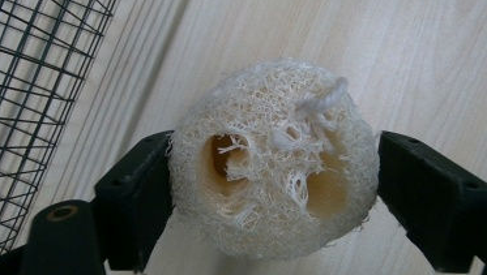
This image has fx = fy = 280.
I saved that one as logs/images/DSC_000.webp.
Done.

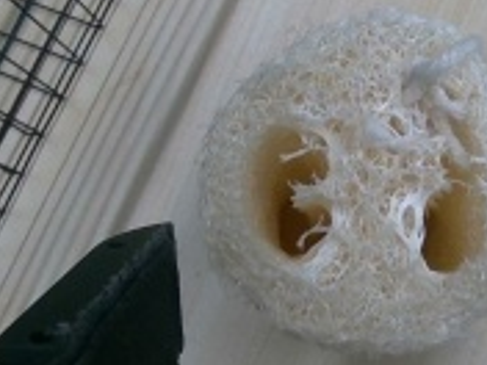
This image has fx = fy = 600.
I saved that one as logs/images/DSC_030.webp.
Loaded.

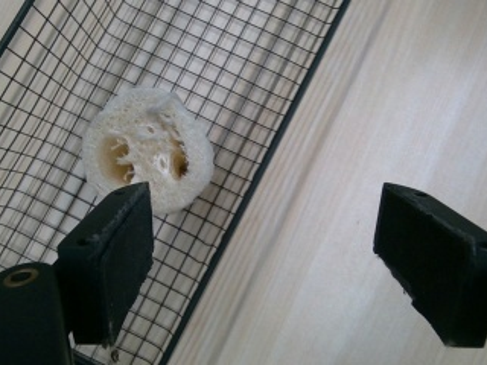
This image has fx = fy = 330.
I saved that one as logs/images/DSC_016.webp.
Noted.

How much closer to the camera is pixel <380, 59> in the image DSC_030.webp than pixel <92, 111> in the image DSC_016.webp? 134 mm
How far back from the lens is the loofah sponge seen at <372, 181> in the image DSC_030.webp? 103 mm
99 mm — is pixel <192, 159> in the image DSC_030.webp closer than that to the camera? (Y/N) N
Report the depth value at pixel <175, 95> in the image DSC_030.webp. 200 mm
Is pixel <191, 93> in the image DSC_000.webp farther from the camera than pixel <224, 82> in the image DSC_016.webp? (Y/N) N
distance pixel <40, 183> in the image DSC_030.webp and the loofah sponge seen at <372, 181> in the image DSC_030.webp 131 mm
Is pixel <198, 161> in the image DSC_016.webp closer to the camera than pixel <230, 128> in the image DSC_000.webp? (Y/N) N
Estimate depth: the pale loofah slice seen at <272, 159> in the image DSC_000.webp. 81 mm
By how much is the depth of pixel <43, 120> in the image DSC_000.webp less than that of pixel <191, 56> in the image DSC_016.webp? 78 mm
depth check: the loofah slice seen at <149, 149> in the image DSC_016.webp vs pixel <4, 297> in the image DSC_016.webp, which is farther The loofah slice seen at <149, 149> in the image DSC_016.webp
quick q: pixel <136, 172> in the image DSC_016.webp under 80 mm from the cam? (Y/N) N
